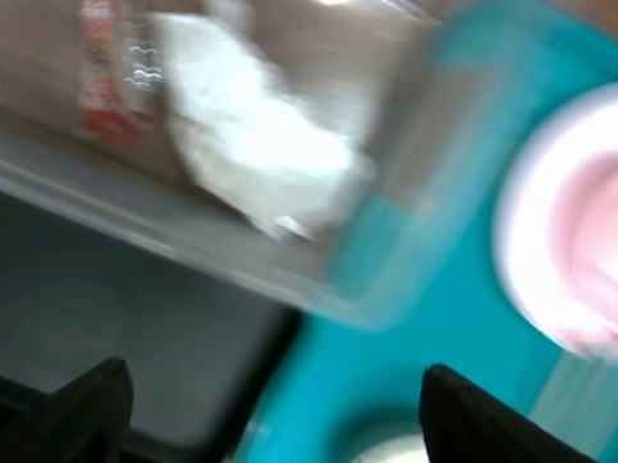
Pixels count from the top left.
Input: Say the depth of the spot at pixel (13, 174). Report lengths in millimetres.
Output: 164
Input: Farther one, the spot at pixel (617, 48) or the spot at pixel (355, 305)?
Output: spot at pixel (617, 48)
Input: Are the camera and the spot at pixel (501, 362) separated by more than 600 mm?
Output: no
